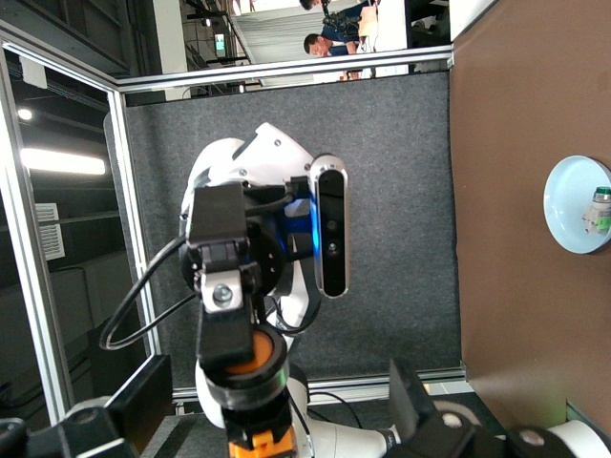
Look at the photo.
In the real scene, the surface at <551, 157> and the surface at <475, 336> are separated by 28.5 inches, point to point.
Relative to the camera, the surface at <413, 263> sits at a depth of 56.6 inches.
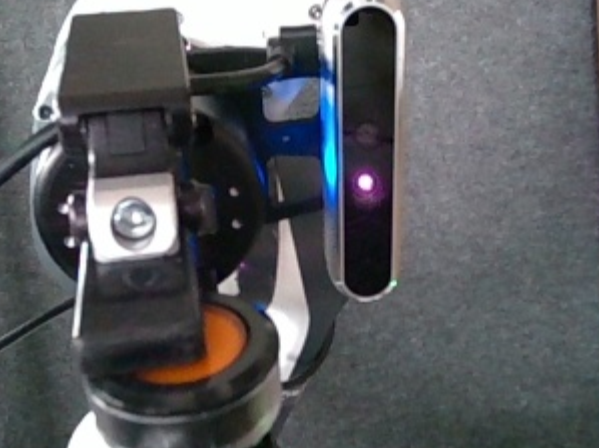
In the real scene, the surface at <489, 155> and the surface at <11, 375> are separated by 38.4 inches, point to point.
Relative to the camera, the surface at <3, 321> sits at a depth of 56.3 inches.
